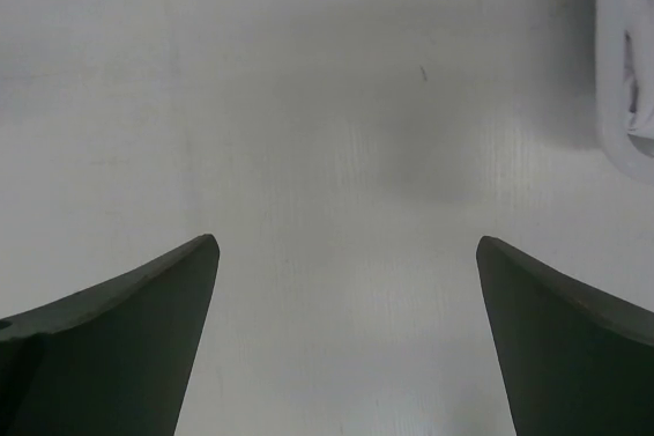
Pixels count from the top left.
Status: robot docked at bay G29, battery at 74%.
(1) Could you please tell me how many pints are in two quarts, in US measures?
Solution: There are four pints in two quarts.
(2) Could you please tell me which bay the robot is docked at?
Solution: Bay G29
(3) gripper has to go right for the white basket near (x=609, y=29)?
Solution: yes
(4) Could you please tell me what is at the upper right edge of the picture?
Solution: It is part of a white object with a rounded rim, perhaps a basket or container.
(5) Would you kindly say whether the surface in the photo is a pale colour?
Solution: Yes, it is pale.
(6) Would a 30 cm advance of the TCP along its approach vector fall short of the white basket near (x=609, y=29)?
Solution: no
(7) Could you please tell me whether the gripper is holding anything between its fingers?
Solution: No, there is nothing between the gripper's fingers.
